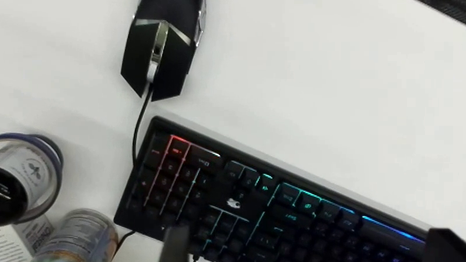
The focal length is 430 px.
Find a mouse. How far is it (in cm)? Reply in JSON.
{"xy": [167, 27], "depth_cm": 37.5}
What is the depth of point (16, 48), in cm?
42.0
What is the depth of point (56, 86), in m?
0.436
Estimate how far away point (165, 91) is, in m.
0.417
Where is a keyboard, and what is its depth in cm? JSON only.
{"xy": [276, 227], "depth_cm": 48.2}
